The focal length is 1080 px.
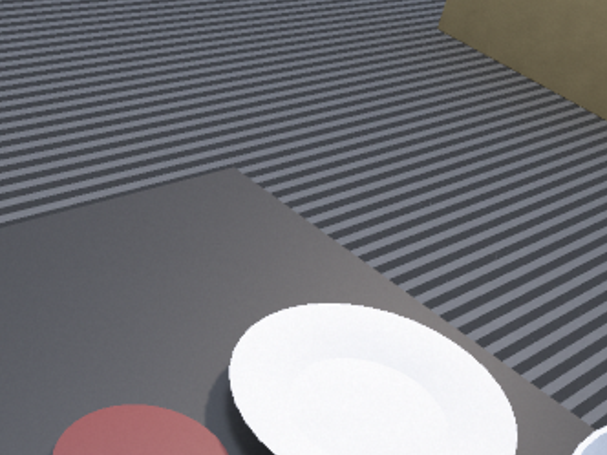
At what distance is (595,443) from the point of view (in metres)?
0.530

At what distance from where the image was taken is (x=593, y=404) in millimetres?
1729

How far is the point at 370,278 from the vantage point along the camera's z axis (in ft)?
2.389

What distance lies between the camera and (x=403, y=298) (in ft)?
2.352

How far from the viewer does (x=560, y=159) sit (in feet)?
8.261
